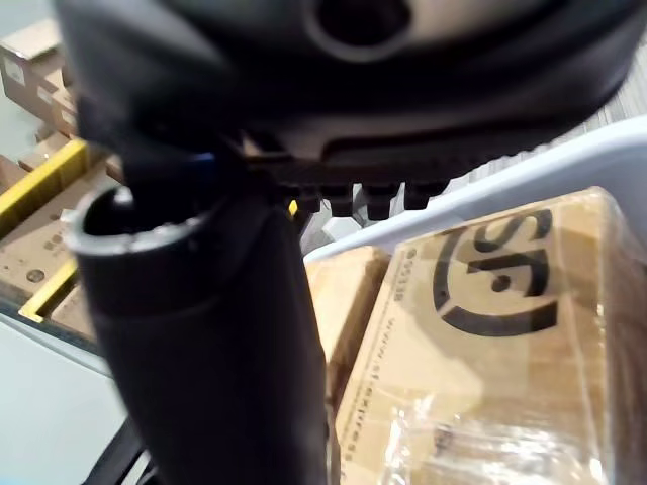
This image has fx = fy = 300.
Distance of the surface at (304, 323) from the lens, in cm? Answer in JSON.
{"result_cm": 7.0}
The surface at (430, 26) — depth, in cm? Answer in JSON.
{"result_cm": 4.2}
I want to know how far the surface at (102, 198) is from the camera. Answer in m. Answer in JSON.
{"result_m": 0.054}
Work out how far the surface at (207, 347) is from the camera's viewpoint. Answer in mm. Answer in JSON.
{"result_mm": 53}
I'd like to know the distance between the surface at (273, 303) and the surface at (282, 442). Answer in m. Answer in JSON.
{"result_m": 0.031}
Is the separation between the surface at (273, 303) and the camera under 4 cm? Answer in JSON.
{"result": false}
